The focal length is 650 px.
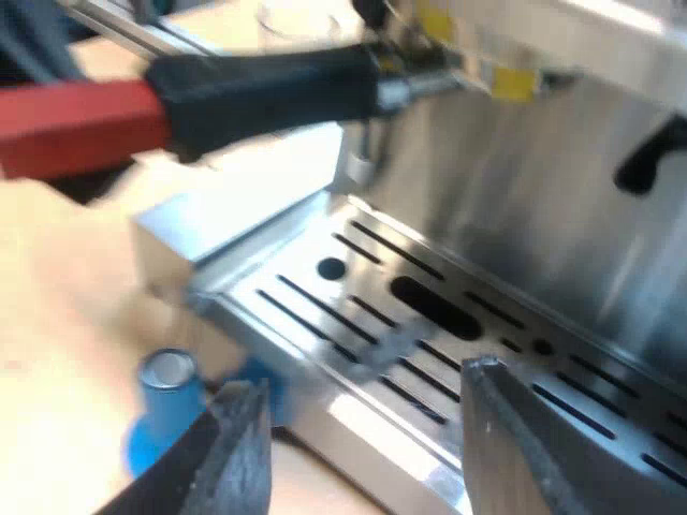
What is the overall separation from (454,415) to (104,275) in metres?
0.236

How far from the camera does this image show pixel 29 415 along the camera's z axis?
13.01 inches

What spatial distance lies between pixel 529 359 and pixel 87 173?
0.217 metres

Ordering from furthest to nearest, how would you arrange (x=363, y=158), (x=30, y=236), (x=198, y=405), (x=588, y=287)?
1. (x=30, y=236)
2. (x=363, y=158)
3. (x=588, y=287)
4. (x=198, y=405)

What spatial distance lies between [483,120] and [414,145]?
0.147 ft

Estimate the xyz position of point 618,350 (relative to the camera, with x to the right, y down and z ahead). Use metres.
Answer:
(0.134, 0.041, 0.332)

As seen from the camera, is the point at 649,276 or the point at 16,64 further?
the point at 649,276

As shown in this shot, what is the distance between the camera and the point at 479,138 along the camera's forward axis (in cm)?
32.2

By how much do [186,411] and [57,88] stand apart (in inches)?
5.67

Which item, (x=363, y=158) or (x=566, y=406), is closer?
(x=566, y=406)

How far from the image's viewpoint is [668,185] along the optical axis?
0.910 feet

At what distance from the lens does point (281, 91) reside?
0.225 m

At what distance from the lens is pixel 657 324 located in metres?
0.314

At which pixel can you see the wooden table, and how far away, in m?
(64, 322), 0.375 m

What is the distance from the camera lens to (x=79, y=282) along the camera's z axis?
1.308 ft

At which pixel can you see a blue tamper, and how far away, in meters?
[166, 402], 0.274 meters

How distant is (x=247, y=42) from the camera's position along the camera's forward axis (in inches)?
25.87

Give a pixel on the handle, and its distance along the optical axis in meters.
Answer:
(269, 91), 0.222 meters

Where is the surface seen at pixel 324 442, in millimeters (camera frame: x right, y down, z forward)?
(-13, 79, 300)

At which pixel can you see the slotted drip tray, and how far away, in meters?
(428,322), 0.331 meters

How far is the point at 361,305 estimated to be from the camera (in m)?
0.338

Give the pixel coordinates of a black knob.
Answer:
(648, 161)
